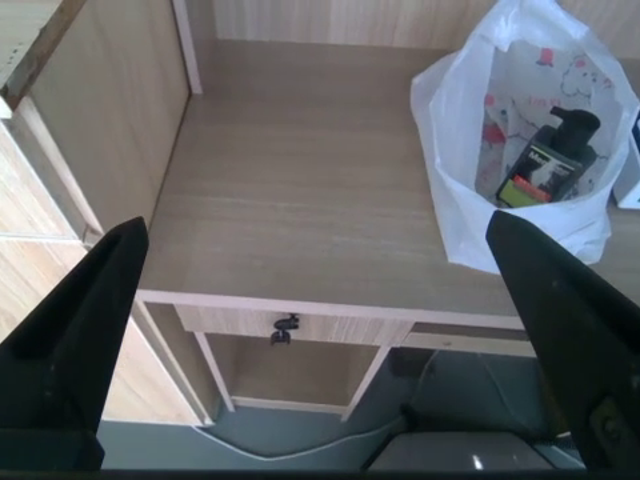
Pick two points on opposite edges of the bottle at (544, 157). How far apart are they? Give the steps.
Real size ≈ 5.9 cm
Opposite edges: (526, 145), (577, 180)
Size in pixels = √((577 − 526)² + (180 − 145)²) = 62 px
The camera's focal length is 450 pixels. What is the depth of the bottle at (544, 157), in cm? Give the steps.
Distance = focal length × real size / size in pixels = 450 × 5.9 / 62 = 42.8 cm
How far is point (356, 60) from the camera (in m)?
0.68
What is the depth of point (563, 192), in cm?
46.1
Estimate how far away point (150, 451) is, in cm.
101.2
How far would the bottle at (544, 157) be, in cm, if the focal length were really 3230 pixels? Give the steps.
Distance = focal length × real size / size in pixels = 3230 × 5.9 / 62 = 307.4 cm
